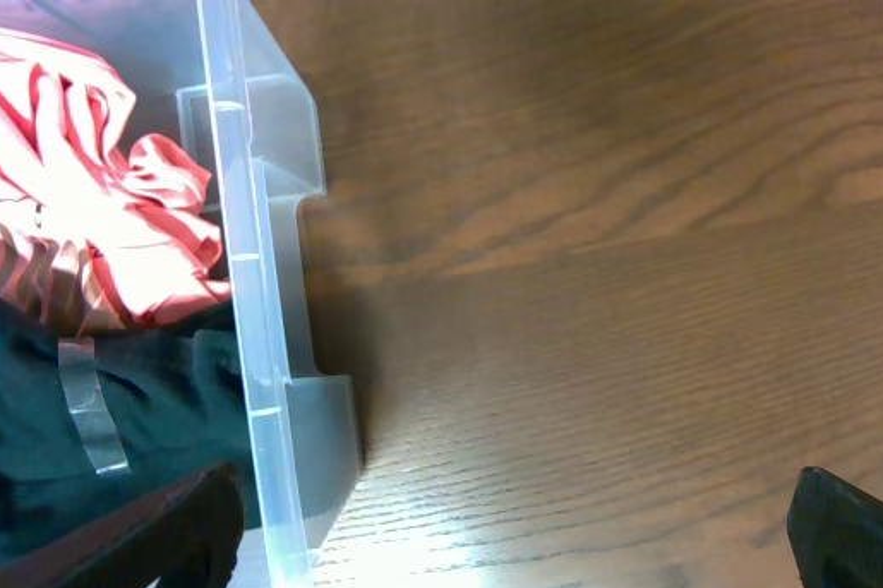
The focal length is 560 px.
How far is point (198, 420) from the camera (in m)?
0.234
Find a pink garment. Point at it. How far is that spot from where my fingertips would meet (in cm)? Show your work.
Where the fingertips would meet: at (513, 510), depth ≈ 9.5 cm
Pink garment: at (95, 242), depth ≈ 25.5 cm
Forward = object depth - fingertip depth = 25.5 - 9.5 = 16.0 cm
Right of the fingertips ≈ -19.4 cm
Down from the fingertips ≈ -6.4 cm
Straight-line distance = √(forward² + right² + down²) = √(16.0² + (-19.4)² + (-6.4)²) = 25.9 cm
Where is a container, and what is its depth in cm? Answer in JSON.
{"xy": [220, 54], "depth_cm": 18.6}
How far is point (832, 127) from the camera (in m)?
0.311
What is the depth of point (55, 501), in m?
0.238
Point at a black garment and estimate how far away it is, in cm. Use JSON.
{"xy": [167, 369], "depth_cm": 23.4}
